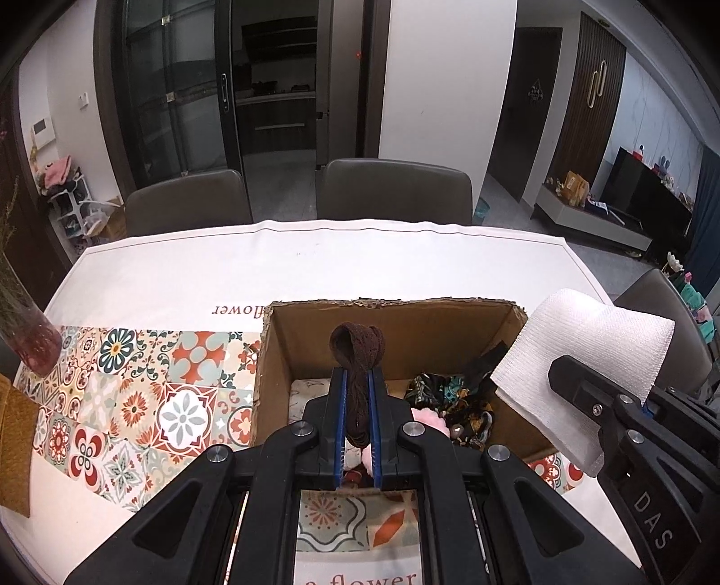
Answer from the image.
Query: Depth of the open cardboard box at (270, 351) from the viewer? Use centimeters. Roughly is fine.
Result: 21cm
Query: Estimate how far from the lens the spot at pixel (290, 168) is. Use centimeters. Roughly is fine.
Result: 261cm
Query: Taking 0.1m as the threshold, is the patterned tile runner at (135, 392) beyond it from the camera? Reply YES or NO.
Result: YES
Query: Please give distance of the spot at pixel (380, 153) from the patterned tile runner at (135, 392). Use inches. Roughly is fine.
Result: 53in
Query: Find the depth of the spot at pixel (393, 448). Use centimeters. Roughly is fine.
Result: 7cm
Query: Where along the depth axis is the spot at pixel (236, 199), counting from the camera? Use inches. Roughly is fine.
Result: 22in
